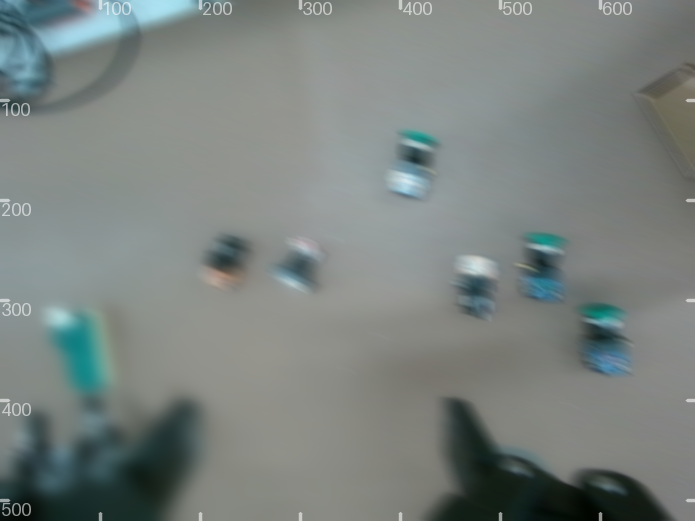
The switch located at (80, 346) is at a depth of 0.623 m.
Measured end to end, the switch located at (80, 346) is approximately 0.124 m.
